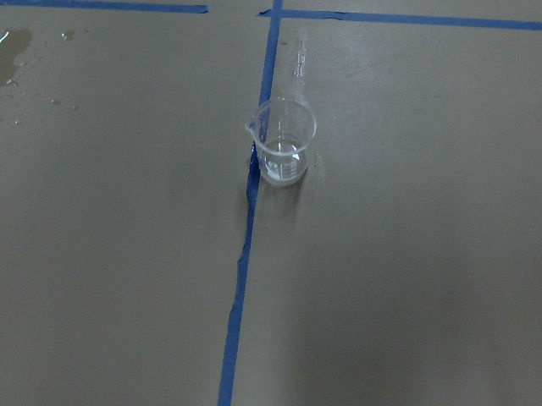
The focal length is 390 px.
What's the distance to the surface at (228,78) from the camera position? Tell me briefly.
Answer:
Somewhere near 37.8 cm.
Compute the norm of the vector from the surface at (296,347) to the surface at (3,176). Tell me briefly.
Answer:
That's roughly 30.0 cm.
How far back from the lens is the surface at (521,187)? Tell me briefly.
Answer:
33.0 cm.
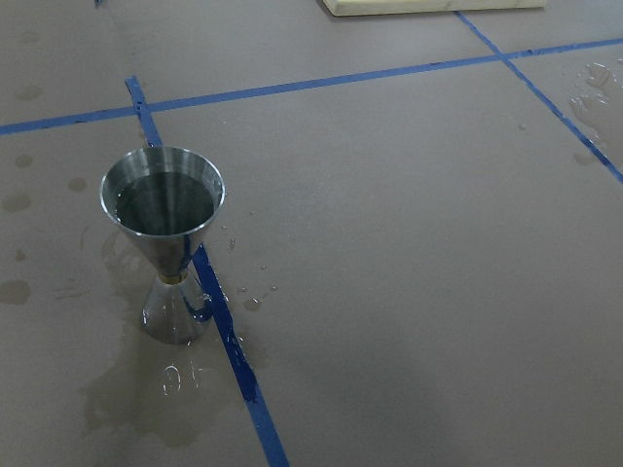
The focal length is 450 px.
What's the distance to the surface at (54,404) from the camera position? Tell me briefly.
Answer:
Somewhere near 23.4 cm.
Compute the norm of the vector from the surface at (595,267) to the surface at (54,404). Tell me briefly.
Answer:
That's roughly 38.8 cm.
How far back from the lens is the surface at (7,71)? Tell me briefly.
Answer:
36.0 cm.
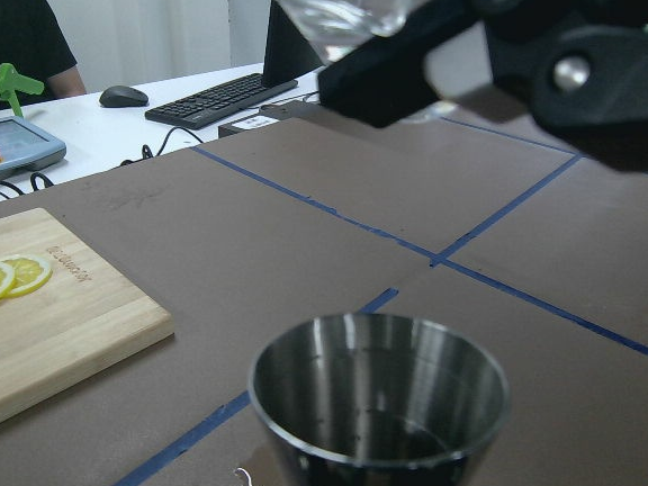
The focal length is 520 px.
What's the distance to the surface at (378,420) from the camera position? Tell me briefly.
Answer:
Somewhere near 13.6 cm.
Compute the norm of the vector from the surface at (389,261) to the surface at (618,424). Tell me briefly.
Answer:
That's roughly 22.6 cm.
How far back from the lens is the surface at (524,441)? Tell me briefly.
Answer:
32.3 cm.
